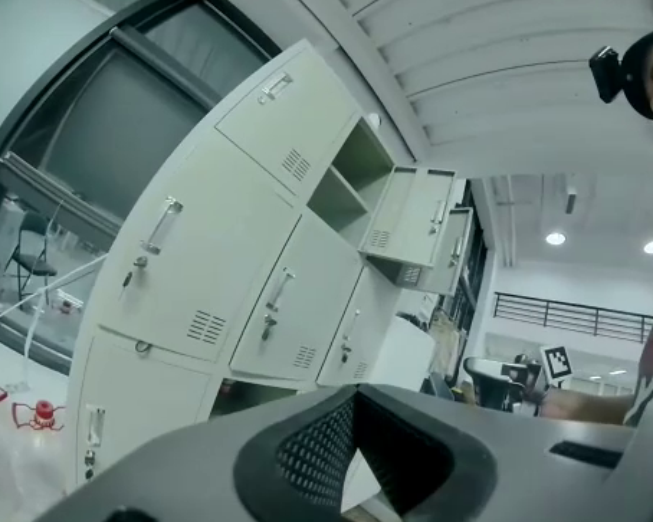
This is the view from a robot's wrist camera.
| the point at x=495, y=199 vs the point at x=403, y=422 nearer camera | The point at x=403, y=422 |
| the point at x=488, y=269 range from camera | 4.96 meters |
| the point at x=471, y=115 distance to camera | 1.35 meters |
